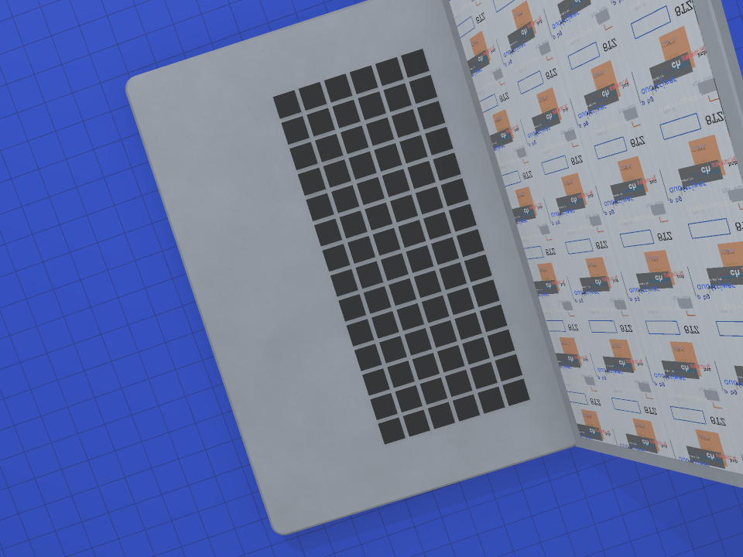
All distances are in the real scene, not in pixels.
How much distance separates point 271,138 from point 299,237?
7.3 centimetres

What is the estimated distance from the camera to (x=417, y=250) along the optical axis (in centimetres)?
56.4

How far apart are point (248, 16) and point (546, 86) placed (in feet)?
0.735

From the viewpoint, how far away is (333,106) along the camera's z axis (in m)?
0.557

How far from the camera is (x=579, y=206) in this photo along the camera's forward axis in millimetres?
486

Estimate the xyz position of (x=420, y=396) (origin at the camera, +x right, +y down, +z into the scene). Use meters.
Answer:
(0.036, 0.086, 0.573)

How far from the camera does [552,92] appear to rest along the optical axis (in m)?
0.475

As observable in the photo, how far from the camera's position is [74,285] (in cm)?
58.0

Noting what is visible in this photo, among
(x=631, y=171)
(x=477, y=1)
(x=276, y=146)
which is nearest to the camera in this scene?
(x=631, y=171)

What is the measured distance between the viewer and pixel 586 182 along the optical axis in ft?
1.553

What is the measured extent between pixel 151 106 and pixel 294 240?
0.456ft

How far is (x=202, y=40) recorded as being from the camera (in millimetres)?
566

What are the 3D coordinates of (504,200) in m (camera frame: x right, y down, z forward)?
(0.095, -0.055, 0.560)

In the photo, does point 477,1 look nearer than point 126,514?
Yes

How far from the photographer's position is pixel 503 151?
1.775 feet

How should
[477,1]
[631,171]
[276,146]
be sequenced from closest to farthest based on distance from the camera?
1. [631,171]
2. [477,1]
3. [276,146]

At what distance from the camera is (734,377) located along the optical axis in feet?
1.362

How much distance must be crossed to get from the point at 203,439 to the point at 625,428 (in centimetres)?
30.2

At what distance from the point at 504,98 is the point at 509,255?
4.43 inches

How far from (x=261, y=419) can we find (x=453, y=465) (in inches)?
5.70

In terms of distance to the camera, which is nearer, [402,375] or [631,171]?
[631,171]

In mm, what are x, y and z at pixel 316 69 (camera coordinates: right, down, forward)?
(-39, -148, 556)
